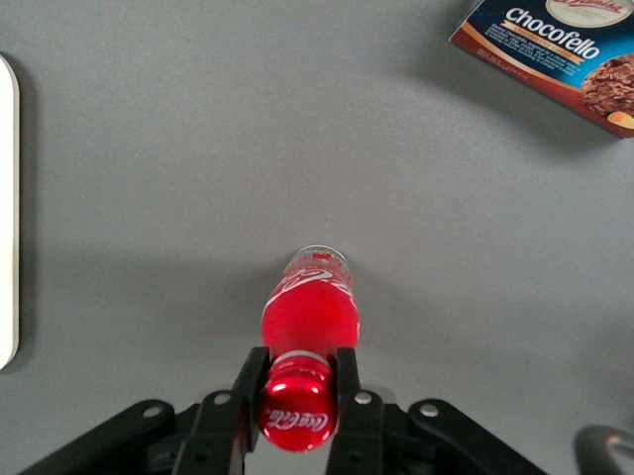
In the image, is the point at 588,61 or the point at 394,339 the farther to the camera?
the point at 394,339

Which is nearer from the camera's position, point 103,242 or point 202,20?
point 202,20

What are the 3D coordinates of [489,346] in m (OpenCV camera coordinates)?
(0.140, 0.091, 0.316)

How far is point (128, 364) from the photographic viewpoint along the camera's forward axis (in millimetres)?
321

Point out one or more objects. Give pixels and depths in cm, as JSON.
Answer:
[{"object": "bottle", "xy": [305, 317], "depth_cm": 18.1}]

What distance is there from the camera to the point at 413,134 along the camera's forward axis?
0.960ft

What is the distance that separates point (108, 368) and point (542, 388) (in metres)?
0.369

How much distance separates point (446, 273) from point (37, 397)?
363 millimetres

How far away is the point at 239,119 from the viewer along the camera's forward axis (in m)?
0.292

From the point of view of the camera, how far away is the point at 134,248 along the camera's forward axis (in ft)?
1.007

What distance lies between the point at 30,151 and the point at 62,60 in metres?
0.075

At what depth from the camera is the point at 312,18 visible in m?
0.281

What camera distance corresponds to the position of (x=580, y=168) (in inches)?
11.61

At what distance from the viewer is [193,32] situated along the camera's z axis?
0.283m

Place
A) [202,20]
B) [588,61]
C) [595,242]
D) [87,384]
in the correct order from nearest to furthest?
[588,61], [202,20], [595,242], [87,384]

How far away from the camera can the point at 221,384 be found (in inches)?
12.73

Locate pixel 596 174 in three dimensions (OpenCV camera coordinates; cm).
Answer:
(21.5, -5.0, 29.5)

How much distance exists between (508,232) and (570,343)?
11.1 centimetres
